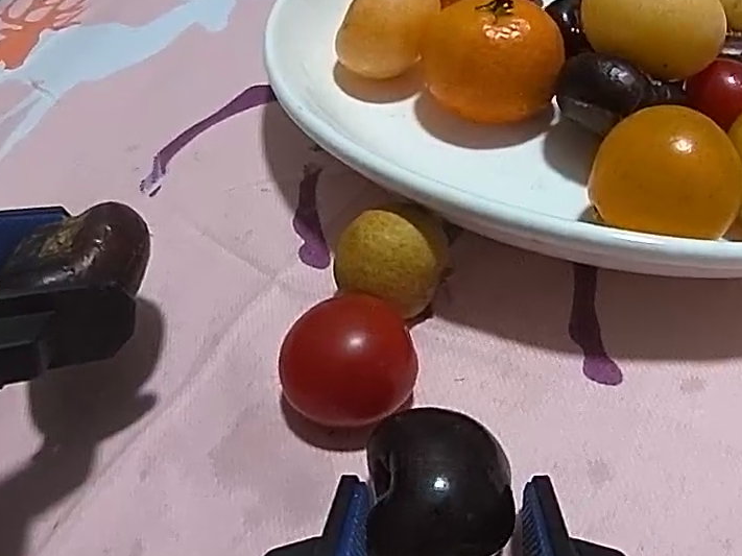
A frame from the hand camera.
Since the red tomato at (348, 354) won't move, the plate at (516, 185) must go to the left in the image to meet it.
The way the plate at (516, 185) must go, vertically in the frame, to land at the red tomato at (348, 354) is down.
